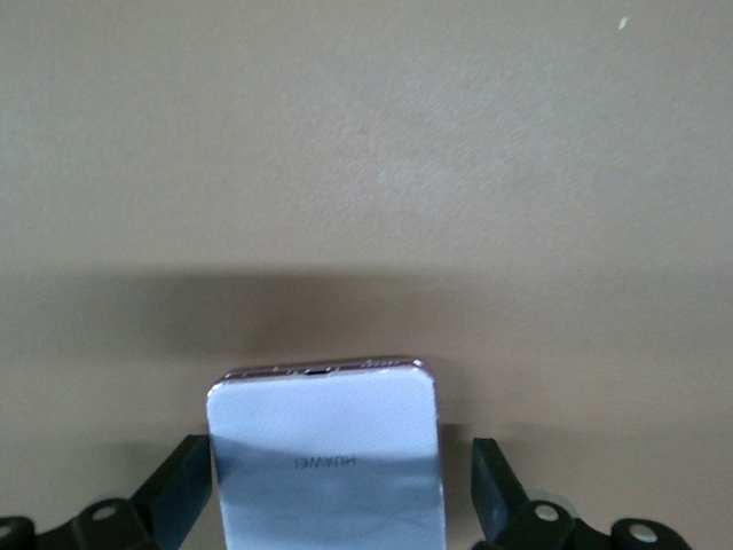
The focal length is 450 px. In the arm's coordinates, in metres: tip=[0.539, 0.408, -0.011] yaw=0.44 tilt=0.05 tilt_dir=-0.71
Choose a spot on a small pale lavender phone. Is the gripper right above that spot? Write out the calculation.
Small pale lavender phone: pixel (326, 460)
Going straight down, the gripper lands at: (342, 447)
Gap right in the image ≈ -0.003 m
Gap up in the image ≈ 0.009 m, ignoring height (the point only appears below the landing spot because of the viewpoint)
Image right, in the arm's axes = (cos(yaw), sin(yaw)) = (cos(0.44), sin(0.44)) = (0.905, 0.426)
Image up, in the arm's axes = (-sin(yaw), cos(yaw)) = (-0.426, 0.905)
Move = gap right × image right + gap up × image up = -0.003 × (0.905, 0.426) + 0.009 × (-0.426, 0.905) = (-0.007, 0.007) m
Goal = tip + move = (0.539, 0.408) + (-0.007, 0.007) = (0.532, 0.415) m
Distance to move = √((-0.007)² + 0.007²) = 0.010 m
Lined up (within 0.02 m)? 0.010 < 0.02, so yes
